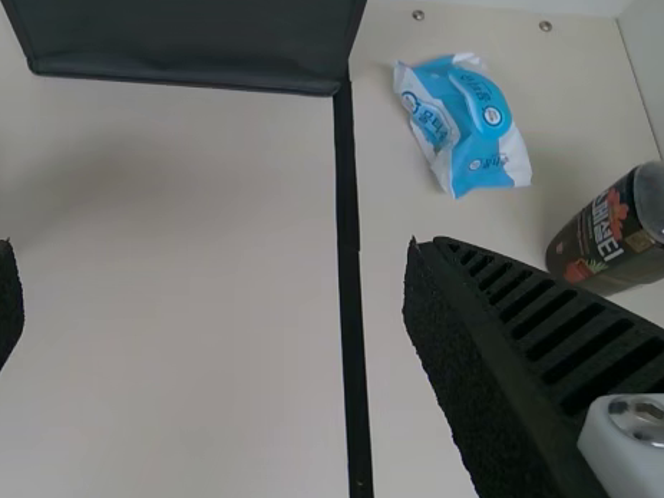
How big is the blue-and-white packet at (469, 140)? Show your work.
Actual span ≈ 12.9 cm
Endpoints: (434, 58), (489, 185)
Span in pixels = √((489 − 434)² + (185 − 58)²) = 138 px
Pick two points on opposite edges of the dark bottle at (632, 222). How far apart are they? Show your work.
Actual span ≈ 7.9 cm
Endpoints: (620, 180), (650, 282)
Span in pixels = √((650 − 620)² + (282 − 180)²) = 106 px
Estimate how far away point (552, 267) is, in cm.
46.8
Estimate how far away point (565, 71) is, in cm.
57.4
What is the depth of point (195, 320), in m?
0.437
